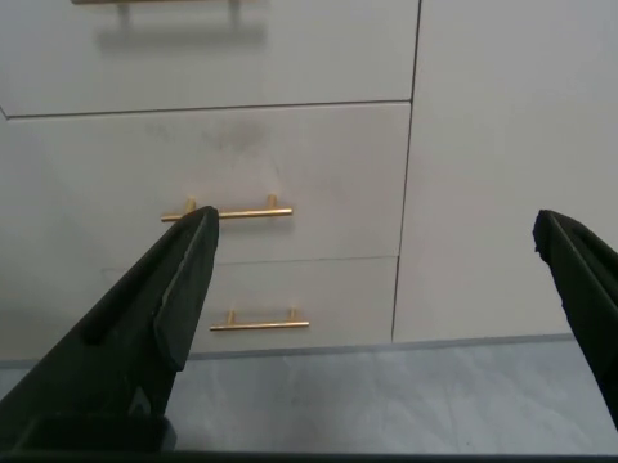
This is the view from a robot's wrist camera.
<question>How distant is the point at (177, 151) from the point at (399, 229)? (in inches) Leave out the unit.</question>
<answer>11.7</answer>
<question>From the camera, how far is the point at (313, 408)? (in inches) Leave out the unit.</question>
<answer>29.8</answer>
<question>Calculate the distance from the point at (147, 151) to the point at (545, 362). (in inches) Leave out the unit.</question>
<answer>30.7</answer>
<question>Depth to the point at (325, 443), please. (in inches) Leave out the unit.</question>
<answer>28.1</answer>
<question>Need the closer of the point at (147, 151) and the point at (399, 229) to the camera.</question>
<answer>point at (147, 151)</answer>
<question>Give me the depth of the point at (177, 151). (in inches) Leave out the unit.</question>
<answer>18.7</answer>
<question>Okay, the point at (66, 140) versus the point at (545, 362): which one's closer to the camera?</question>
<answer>point at (66, 140)</answer>
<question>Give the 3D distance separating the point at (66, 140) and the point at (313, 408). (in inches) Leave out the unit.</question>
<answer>22.4</answer>
